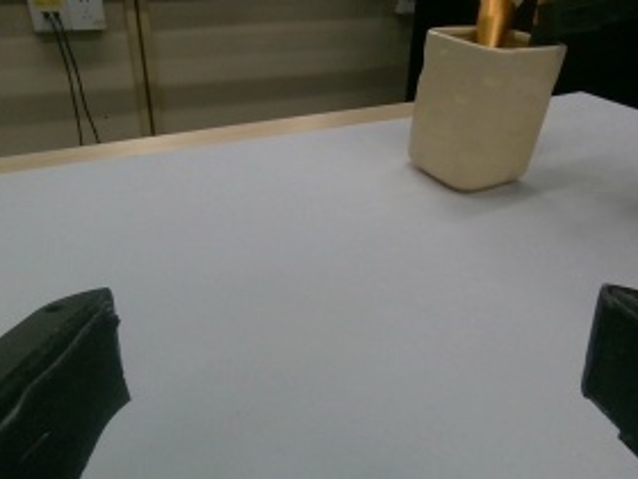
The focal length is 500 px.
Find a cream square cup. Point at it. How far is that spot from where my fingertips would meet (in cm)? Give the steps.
Where the fingertips would meet: at (346, 307), depth ≈ 11.4 cm
Cream square cup: at (486, 85), depth ≈ 34.2 cm
Ahead = object depth − fingertip depth = 34.2 − 11.4 = 22.8 cm
Right of the fingertips ≈ 11.7 cm
Down from the fingertips ≈ -13.9 cm
Distance = √(ahead² + right² + down²) = √(22.8² + 11.7² + (-13.9)²) = 29.2 cm
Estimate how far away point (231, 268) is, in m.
0.30
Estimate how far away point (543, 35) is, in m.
0.35
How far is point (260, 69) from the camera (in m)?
1.60
